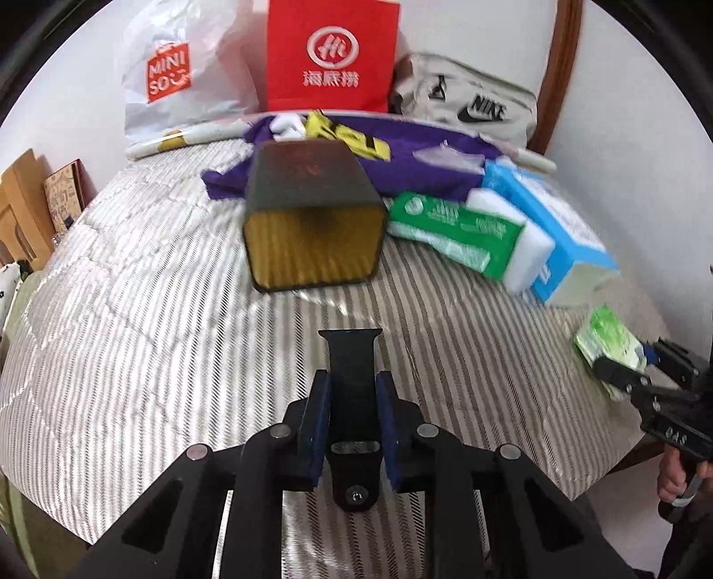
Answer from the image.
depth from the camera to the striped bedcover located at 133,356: 131 mm.
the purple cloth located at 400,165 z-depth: 237 mm.
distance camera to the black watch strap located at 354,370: 123 mm.
